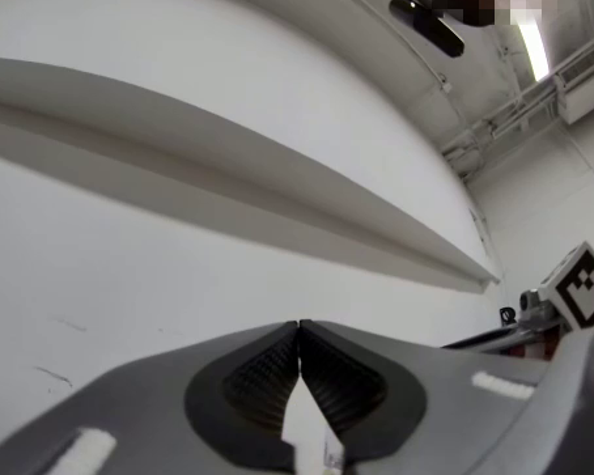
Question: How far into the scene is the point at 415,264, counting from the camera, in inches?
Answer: 34.0in

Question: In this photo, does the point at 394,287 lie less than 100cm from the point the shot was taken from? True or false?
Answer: True

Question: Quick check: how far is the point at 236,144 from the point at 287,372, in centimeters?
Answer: 41.0cm

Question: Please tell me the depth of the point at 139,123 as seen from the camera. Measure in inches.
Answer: 12.2in

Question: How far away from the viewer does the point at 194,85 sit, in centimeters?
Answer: 31.0cm

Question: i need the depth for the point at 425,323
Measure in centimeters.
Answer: 74.6cm

